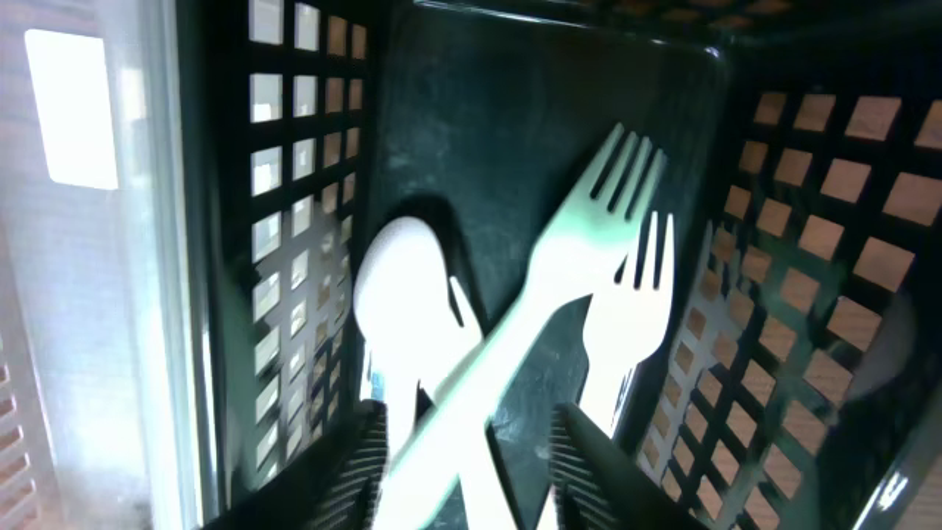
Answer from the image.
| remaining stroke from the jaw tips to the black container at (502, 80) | 0.075 m. |
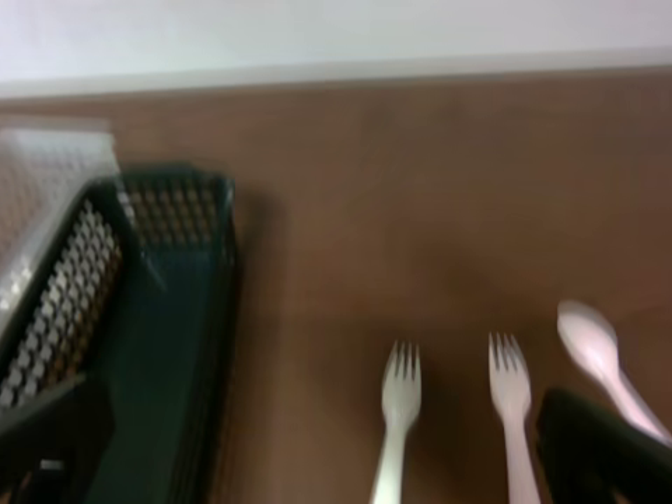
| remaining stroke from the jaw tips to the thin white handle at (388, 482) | 0.126 m. |
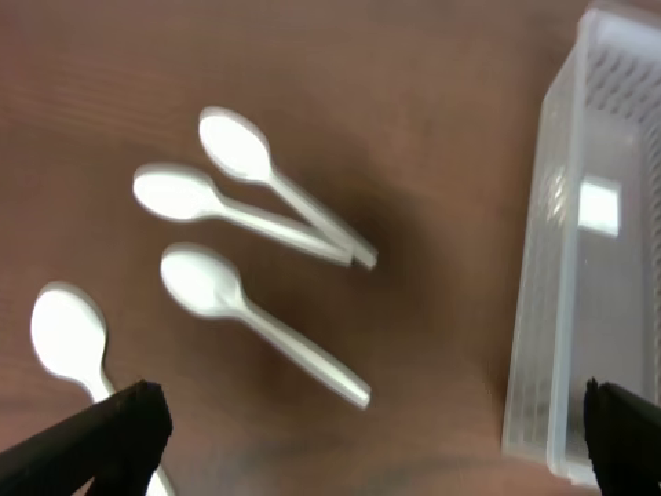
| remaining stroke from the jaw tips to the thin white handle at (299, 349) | 0.165 m. |
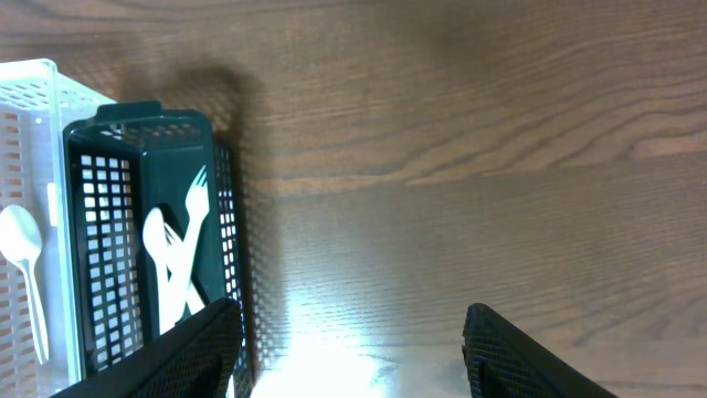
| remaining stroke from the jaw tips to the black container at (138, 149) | 0.273 m. |
